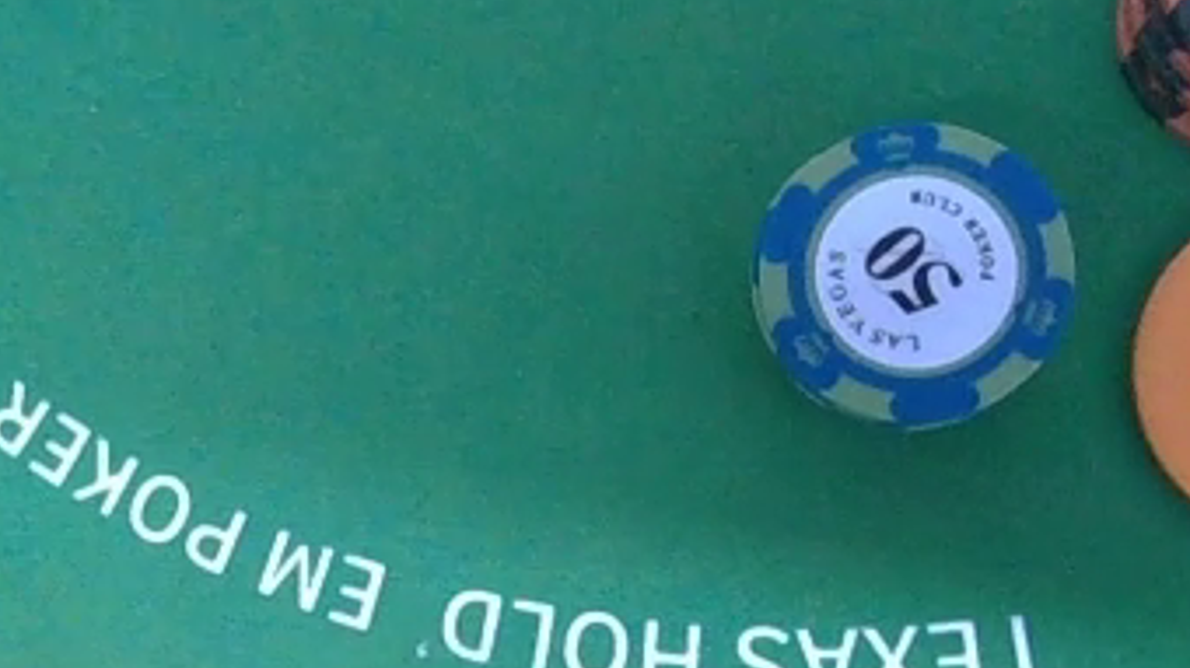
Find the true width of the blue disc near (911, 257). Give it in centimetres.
It measures about 4.0 centimetres.
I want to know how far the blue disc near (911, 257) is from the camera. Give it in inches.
The depth is 7.1 inches.
